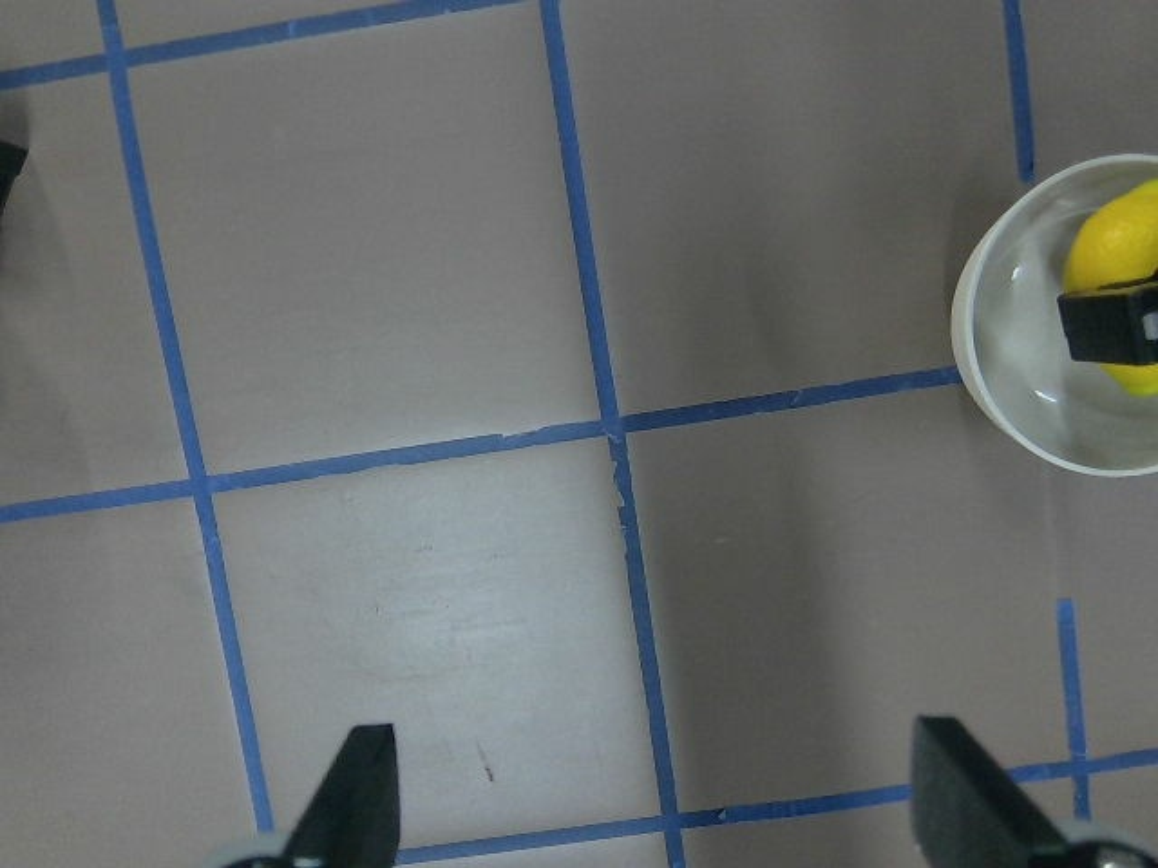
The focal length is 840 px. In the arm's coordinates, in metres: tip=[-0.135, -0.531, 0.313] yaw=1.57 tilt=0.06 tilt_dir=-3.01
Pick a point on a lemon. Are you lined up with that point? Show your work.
Lemon: pixel (1115, 245)
Spot straight below the gripper: (615, 506)
Offset right in the picture ≈ 0.232 m
Offset up in the picture ≈ 0.128 m
Picture right, in the arm's axes = (cos(yaw), sin(yaw)) = (cos(1.57), sin(1.57)) = (0.001, 1.000)
Picture up, in the arm's axes = (-sin(yaw), cos(yaw)) = (-1.000, 0.001)
Move = offset right × picture right + offset up × picture up = 0.232 × (0.001, 1.000) + 0.128 × (-1.000, 0.001) = (-0.128, 0.232) m
Target = tip + move = (-0.135, -0.531) + (-0.128, 0.232) = (-0.263, -0.299) m
Distance to move = √((-0.128)² + 0.232²) = 0.265 m
Lined up (within 0.02 m)? 0.265 ≥ 0.02, so no
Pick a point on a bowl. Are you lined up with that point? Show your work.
Bowl: pixel (1059, 405)
Spot straight below the gripper: (615, 506)
Offset right in the picture ≈ 0.249 m
Offset up in the picture ≈ 0.052 m
Picture right, in the arm's axes = (cos(yaw), sin(yaw)) = (cos(1.57), sin(1.57)) = (0.001, 1.000)
Picture up, in the arm's axes = (-sin(yaw), cos(yaw)) = (-1.000, 0.001)
Move = offset right × picture right + offset up × picture up = 0.249 × (0.001, 1.000) + 0.052 × (-1.000, 0.001) = (-0.052, 0.249) m
Target = tip + move = (-0.135, -0.531) + (-0.052, 0.249) = (-0.187, -0.282) m
Distance to move = √((-0.052)² + 0.249²) = 0.254 m
Lined up (within 0.02 m)? 0.254 ≥ 0.02, so no
